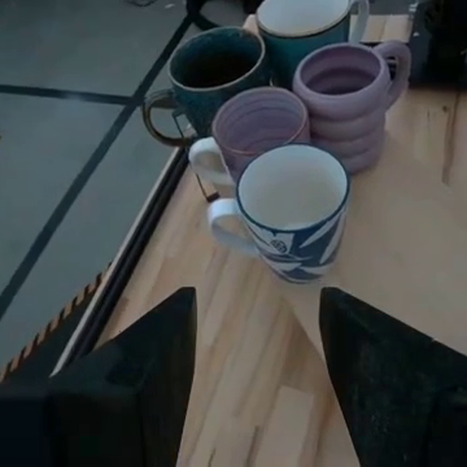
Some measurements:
Q1. Counting objects from the left edge of the photo, would the blue mug at (x=289, y=205) be counted before the dark mug at (x=217, y=66)?
A1. No

Q2. Sweeping across the picture rightward, which of the blue mug at (x=289, y=205) or the dark mug at (x=217, y=66) gets touched first?
A2. The dark mug

Q3. If the photo is cropped starting at the upper edge, would the blue mug at (x=289, y=205) be removed before the dark mug at (x=217, y=66)?
A3. No

Q4. With one ping from a sonar on the camera, would it pick up the echo off the dark mug at (x=217, y=66) before the one off the blue mug at (x=289, y=205)?
A4. No

Q5. With fake shallow focus locked on the nearest part of the scene, which of the dark mug at (x=217, y=66) or the blue mug at (x=289, y=205) would look crisper?
A5. The blue mug

